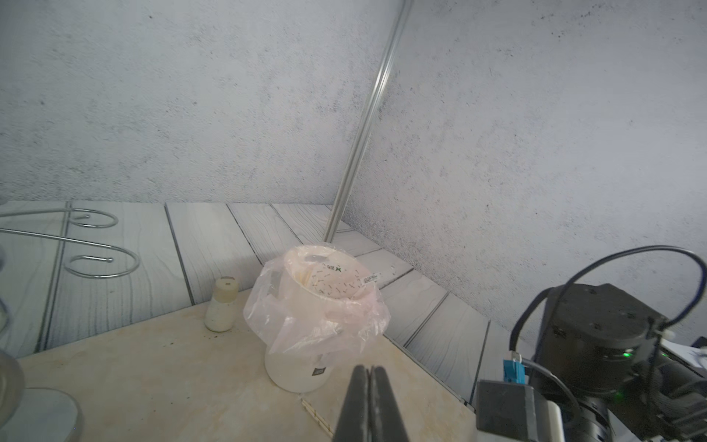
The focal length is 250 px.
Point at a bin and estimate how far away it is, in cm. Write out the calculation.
Position in the image: (295, 367)
Endpoints: (267, 345), (364, 266)
Apparent size = sqrt((364 - 267)**2 + (345 - 266)**2) = 125 px
Physical size ~ 24.0 cm
Distance = focal length * physical size / apparent size = 250 * 24.0 / 125 = 48.0 cm
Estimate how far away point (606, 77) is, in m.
0.505
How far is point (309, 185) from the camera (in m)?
0.770
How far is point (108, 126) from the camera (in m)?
0.378
